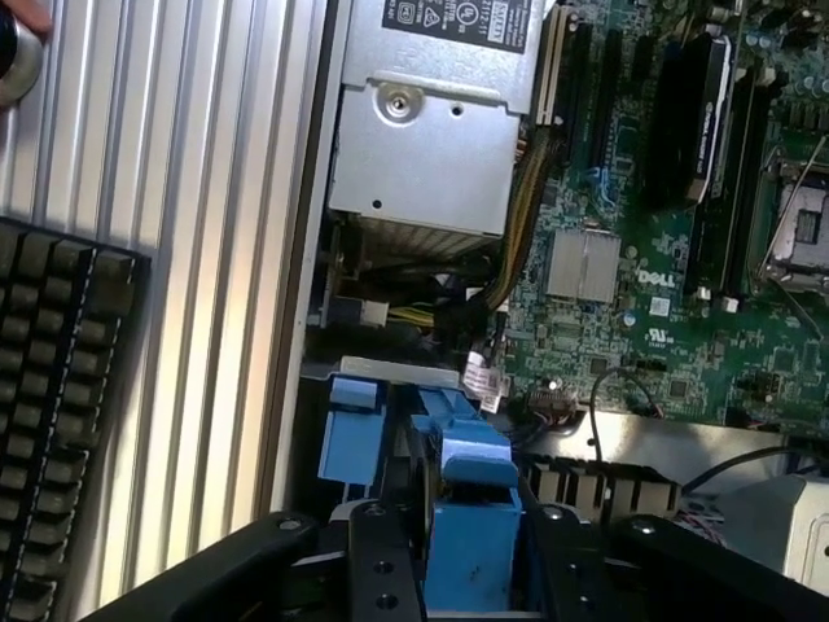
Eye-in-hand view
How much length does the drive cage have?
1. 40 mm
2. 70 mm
1. 40 mm
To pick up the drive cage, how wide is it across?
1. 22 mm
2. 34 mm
1. 22 mm
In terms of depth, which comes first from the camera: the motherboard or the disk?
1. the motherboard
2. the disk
2. the disk
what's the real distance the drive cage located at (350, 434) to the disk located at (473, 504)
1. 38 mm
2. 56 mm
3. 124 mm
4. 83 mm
4. 83 mm
